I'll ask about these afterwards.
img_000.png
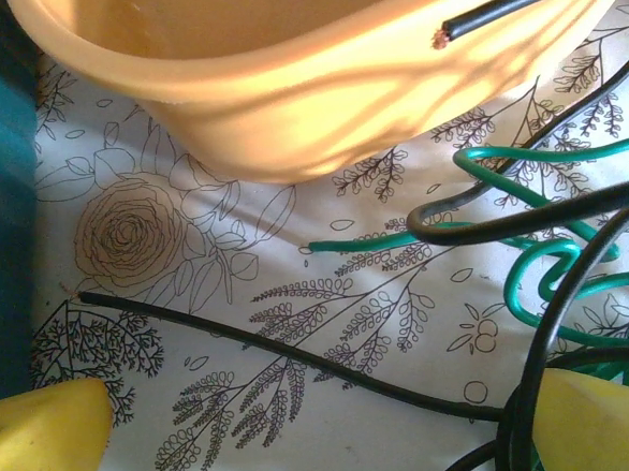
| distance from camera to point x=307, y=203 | 12.9 centimeters |
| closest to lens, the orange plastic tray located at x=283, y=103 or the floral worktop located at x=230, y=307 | the orange plastic tray |
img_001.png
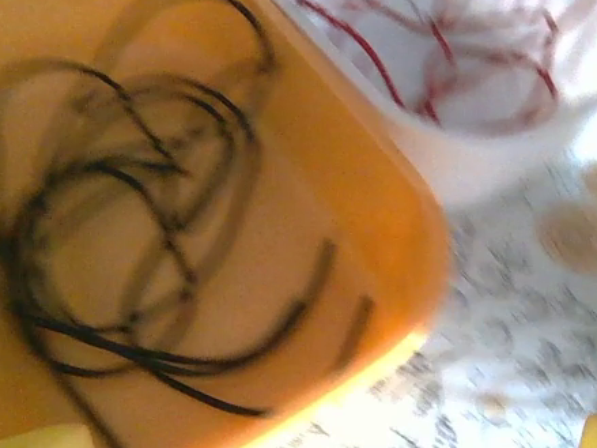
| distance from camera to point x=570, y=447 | 19.1 centimeters |
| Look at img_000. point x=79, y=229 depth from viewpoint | 13.7 centimeters |
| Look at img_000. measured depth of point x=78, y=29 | 9.0 centimeters |
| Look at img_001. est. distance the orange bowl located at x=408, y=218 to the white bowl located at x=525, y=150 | 5.9 centimeters |
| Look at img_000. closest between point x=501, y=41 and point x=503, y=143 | point x=501, y=41 |
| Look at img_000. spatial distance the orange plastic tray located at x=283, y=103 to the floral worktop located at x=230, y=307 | 6.4 centimeters |
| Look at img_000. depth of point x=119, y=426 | 11.4 centimeters |
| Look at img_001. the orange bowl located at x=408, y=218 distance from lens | 18.5 centimeters |
